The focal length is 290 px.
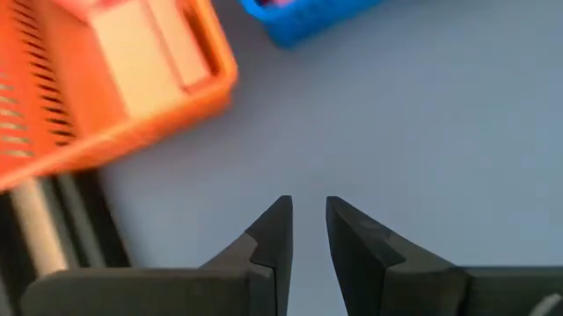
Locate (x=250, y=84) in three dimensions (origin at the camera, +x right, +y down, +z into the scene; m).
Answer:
(-0.019, -0.044, 0.164)

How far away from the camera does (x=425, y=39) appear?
0.160 m

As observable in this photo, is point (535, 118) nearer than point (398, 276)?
No

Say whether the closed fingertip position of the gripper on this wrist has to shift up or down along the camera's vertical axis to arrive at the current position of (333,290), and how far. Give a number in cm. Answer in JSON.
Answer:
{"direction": "down", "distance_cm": 5.0}

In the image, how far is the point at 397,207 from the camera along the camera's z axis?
0.499 ft

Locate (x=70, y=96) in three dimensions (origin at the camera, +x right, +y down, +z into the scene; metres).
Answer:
(-0.126, -0.038, 0.167)

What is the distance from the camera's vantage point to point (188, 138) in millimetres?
164

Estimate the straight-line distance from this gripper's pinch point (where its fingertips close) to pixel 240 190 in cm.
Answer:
6.0

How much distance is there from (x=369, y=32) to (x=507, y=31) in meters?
0.075

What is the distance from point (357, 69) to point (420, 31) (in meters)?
0.042

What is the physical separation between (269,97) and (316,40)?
0.141ft

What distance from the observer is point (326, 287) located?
0.494 ft

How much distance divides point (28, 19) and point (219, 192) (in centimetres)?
14.9

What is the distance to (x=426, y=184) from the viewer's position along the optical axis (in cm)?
15.2

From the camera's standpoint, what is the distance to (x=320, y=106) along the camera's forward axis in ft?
0.526

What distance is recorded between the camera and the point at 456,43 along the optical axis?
15.8cm

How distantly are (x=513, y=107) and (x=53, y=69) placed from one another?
261 mm

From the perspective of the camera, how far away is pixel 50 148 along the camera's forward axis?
153mm

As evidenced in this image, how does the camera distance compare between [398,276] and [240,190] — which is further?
[240,190]

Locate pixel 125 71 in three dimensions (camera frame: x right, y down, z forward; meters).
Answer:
(-0.080, -0.045, 0.143)

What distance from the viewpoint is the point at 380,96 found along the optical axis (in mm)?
159

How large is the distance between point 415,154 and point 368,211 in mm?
40

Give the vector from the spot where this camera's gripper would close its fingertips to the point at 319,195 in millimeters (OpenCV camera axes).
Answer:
(9, 0, 46)

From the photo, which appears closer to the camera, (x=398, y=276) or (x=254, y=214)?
(x=398, y=276)

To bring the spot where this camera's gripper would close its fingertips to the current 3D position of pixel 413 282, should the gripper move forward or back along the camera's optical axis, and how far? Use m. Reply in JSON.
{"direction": "back", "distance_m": 0.064}
